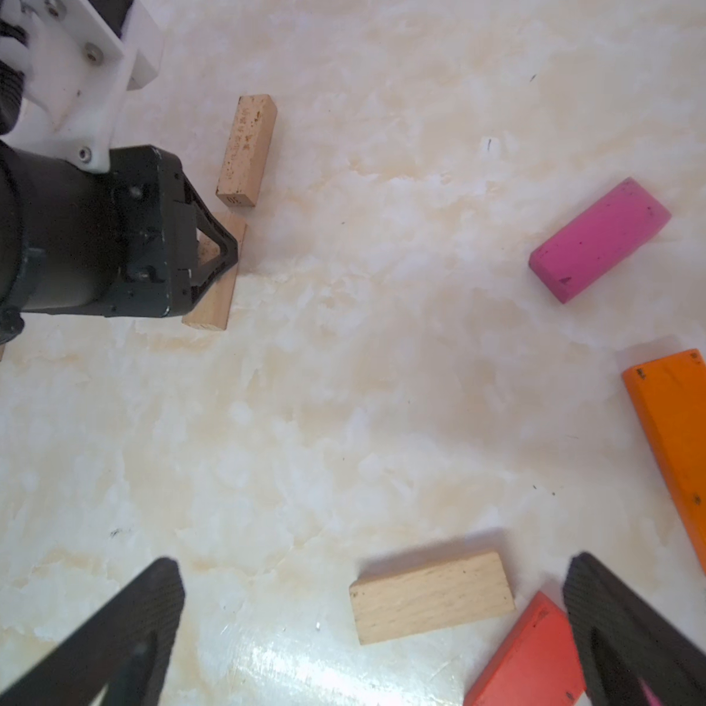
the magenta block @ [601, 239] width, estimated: 3.0 centimeters
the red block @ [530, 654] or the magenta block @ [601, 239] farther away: The magenta block
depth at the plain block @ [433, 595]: 18.7 centimeters
